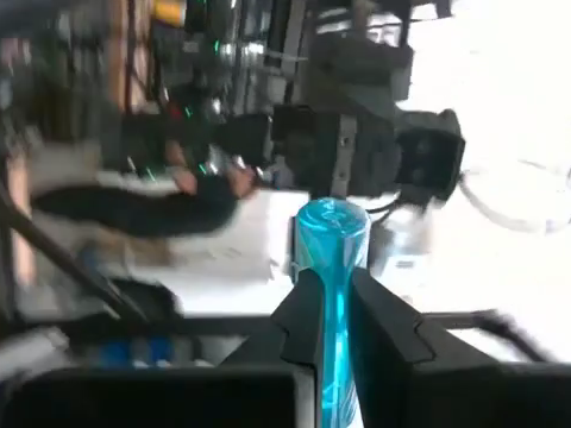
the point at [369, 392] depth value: 8 centimeters.
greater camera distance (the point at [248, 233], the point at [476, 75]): The point at [248, 233].
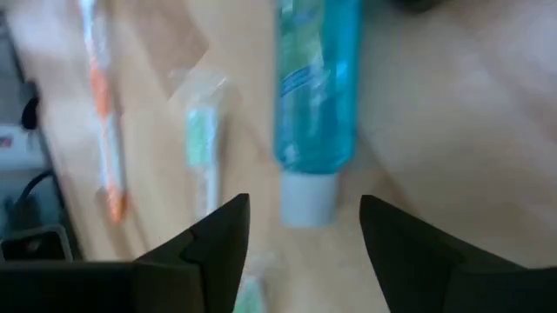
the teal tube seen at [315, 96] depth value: 9 centimeters.
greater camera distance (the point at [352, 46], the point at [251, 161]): The point at [251, 161].
